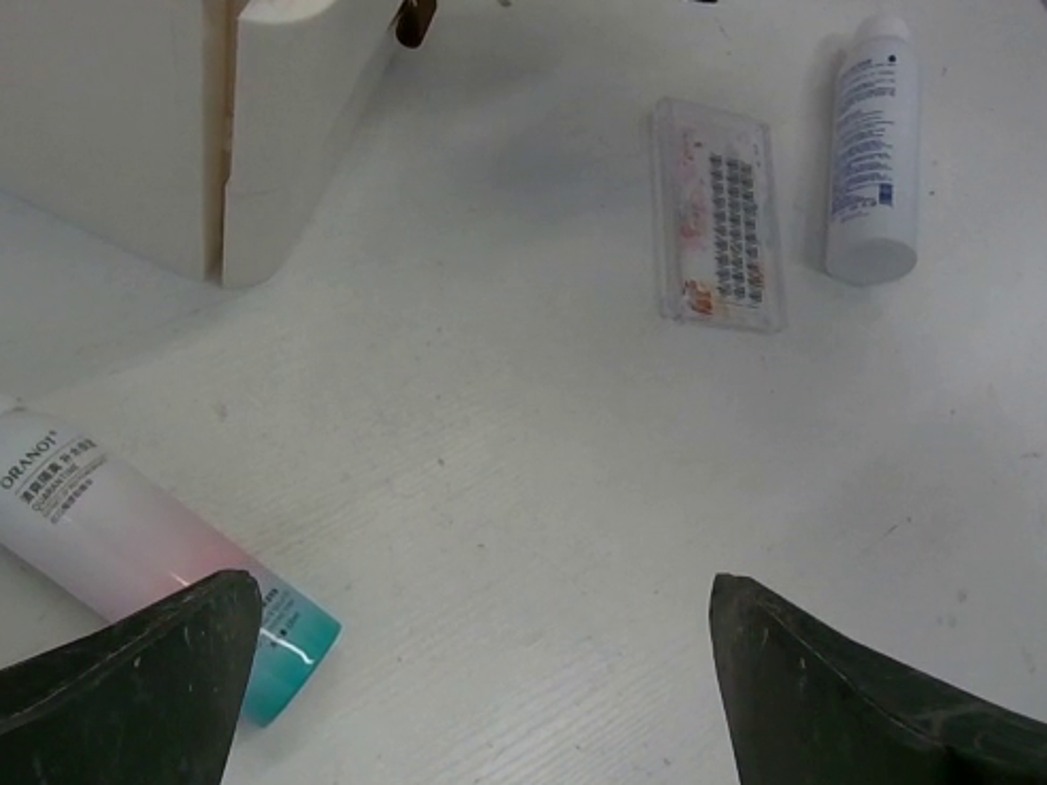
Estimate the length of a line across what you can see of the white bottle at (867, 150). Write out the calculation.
True size: about 4.3 cm
Edge pixels: (830, 148), (917, 153)
Size in the image = sqrt((917 - 830)^2 + (153 - 148)^2) = 87 px
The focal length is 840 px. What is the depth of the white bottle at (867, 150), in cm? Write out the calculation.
Distance = focal length * true size / size in the image = 840 * 4.3 / 87 = 41.5 cm
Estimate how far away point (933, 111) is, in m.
0.498
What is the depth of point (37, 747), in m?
0.083
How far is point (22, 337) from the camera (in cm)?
30.5
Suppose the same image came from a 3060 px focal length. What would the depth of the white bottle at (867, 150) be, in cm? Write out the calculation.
Distance = focal length * true size / size in the image = 3060 * 4.3 / 87 = 151.2 cm
